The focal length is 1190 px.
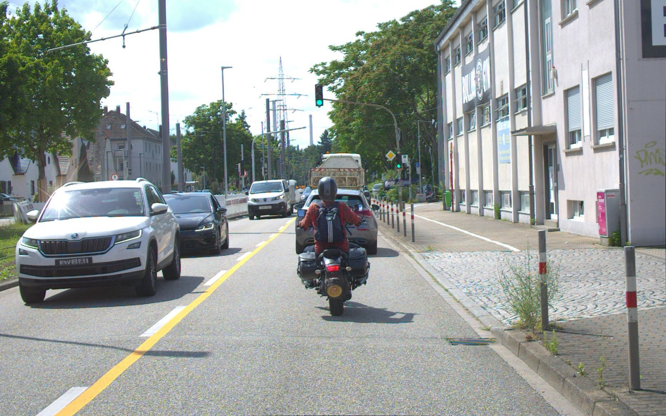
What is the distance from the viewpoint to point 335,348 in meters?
11.4

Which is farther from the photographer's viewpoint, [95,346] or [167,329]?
[167,329]

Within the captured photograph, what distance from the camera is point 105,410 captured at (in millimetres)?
8100

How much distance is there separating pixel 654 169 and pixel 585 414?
16.2 meters

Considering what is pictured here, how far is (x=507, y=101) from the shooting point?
1651 inches

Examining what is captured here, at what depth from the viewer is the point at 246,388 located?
9.16 meters

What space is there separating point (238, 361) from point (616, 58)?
16803 mm

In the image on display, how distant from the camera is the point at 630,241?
23.8 metres

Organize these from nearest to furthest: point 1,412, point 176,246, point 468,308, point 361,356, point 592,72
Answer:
point 1,412, point 361,356, point 468,308, point 176,246, point 592,72

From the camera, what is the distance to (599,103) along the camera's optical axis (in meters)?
26.9

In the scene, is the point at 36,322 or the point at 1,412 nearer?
the point at 1,412

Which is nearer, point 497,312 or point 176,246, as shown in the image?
point 497,312

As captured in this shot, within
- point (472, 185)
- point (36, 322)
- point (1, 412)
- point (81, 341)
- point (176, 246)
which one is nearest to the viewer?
point (1, 412)

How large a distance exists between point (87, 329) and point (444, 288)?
651 centimetres

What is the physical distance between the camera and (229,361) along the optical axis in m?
10.4

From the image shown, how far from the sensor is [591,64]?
27.6 meters

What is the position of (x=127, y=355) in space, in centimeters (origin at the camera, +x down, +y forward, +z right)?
(136, 1073, -183)

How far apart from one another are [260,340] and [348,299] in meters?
1.77

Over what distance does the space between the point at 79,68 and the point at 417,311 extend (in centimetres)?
5114

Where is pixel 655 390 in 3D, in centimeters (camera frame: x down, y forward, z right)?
(127, 815, 223)

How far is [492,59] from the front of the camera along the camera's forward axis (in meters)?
45.1

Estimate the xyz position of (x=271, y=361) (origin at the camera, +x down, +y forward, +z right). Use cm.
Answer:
(137, 1044, -52)

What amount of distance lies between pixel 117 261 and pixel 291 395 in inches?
315
